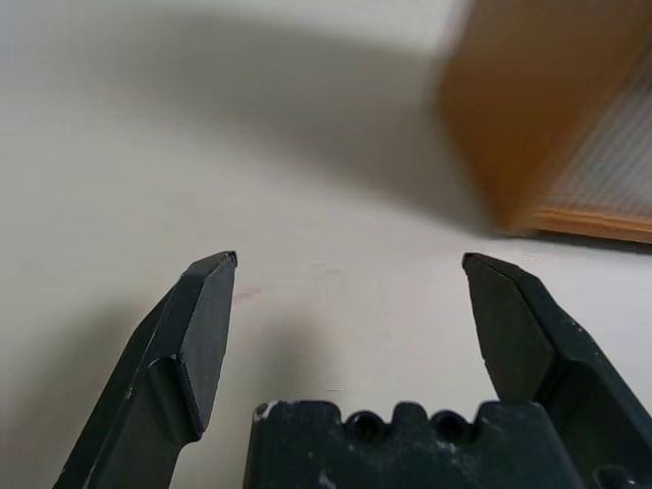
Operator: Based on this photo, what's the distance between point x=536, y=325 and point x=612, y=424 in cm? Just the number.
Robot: 1.9
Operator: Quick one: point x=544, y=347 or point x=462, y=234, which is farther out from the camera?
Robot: point x=462, y=234
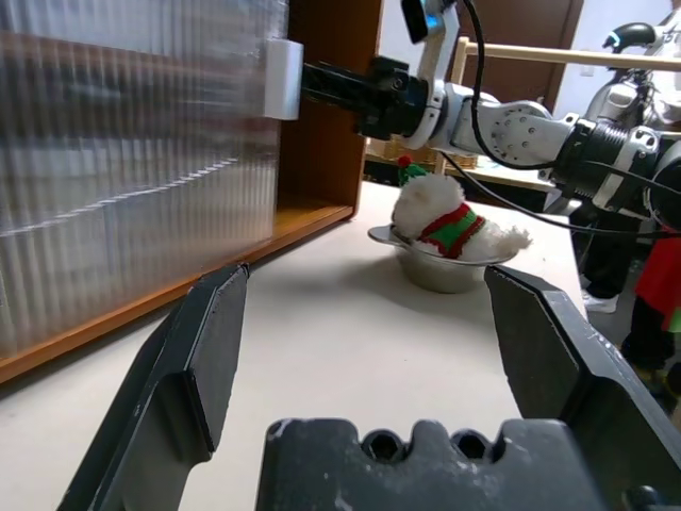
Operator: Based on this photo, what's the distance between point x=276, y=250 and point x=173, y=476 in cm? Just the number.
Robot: 38.0
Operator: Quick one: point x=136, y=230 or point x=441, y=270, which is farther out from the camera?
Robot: point x=441, y=270
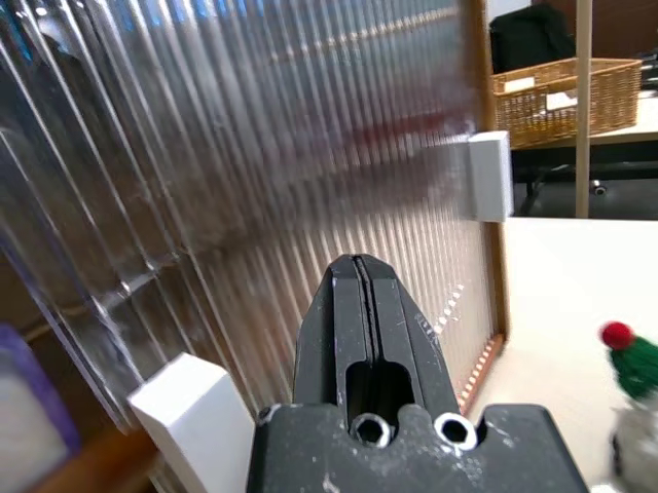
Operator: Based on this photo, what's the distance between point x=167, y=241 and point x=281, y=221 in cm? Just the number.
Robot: 4.4
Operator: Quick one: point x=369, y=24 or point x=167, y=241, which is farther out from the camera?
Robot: point x=369, y=24
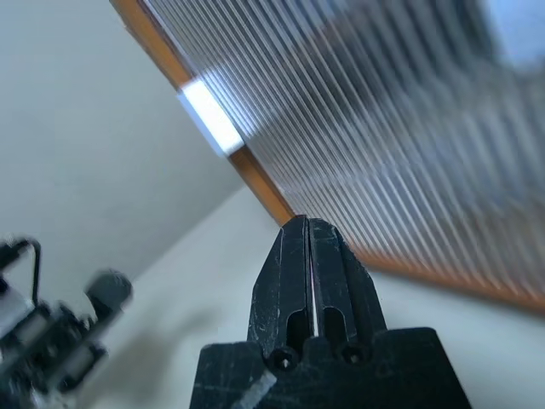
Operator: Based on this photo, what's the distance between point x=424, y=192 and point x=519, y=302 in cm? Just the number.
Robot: 6.4
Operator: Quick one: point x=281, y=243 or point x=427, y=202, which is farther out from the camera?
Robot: point x=427, y=202
